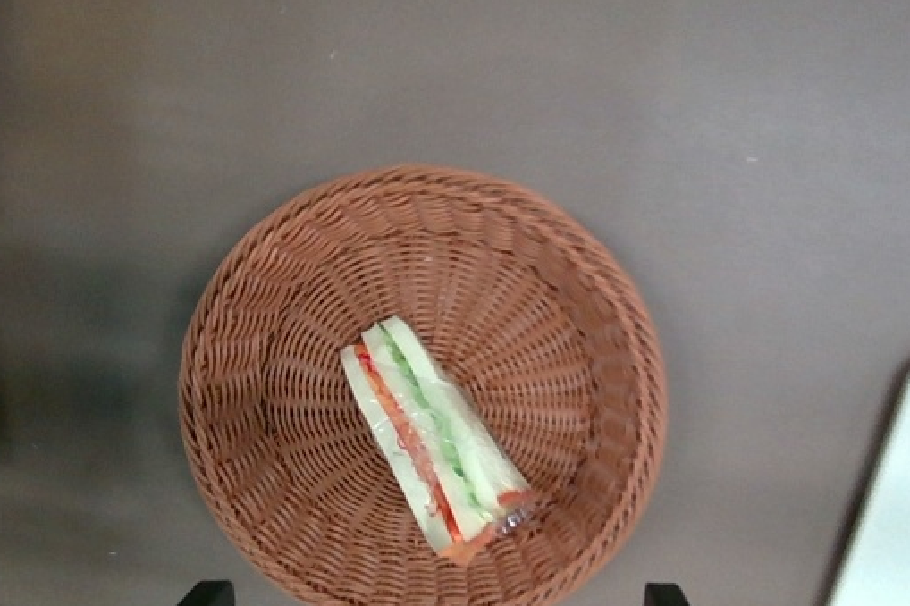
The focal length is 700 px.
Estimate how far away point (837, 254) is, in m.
0.446
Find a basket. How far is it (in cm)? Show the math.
Position in the image: (270, 315)
Endpoints: (179, 400), (664, 400)
Size in pixels = 664 - 179 = 485 px
Physical size ≈ 29.1 cm
Depth = focal length · physical size / size in pixels = 700 · 29.1 / 485 = 42.0 cm
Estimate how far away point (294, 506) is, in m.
0.469
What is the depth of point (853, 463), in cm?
47.7
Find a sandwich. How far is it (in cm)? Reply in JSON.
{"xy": [435, 440], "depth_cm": 38.0}
